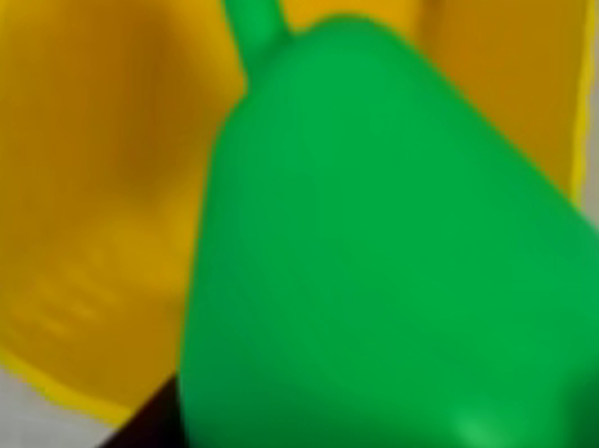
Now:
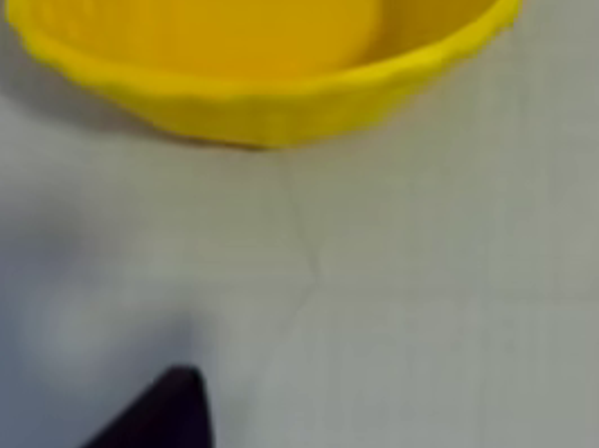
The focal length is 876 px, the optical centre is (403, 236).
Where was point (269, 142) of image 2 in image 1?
hidden
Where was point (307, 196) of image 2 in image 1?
hidden
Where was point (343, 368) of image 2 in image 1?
out of view
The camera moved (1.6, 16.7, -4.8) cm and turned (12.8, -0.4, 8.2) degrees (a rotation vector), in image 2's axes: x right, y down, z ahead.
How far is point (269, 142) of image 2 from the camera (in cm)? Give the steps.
Match in image 1: hidden, so can't triangulate
Depth ≈ 37.1 cm
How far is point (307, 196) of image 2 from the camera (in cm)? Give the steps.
Match in image 1: hidden, so can't triangulate
Depth ≈ 40.2 cm
